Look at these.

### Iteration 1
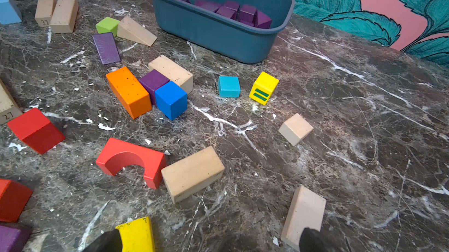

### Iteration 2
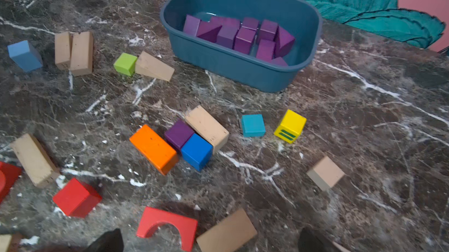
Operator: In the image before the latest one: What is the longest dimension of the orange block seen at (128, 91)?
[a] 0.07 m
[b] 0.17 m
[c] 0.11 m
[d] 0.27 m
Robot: a
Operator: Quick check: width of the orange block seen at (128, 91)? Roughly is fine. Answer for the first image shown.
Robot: 0.03 m
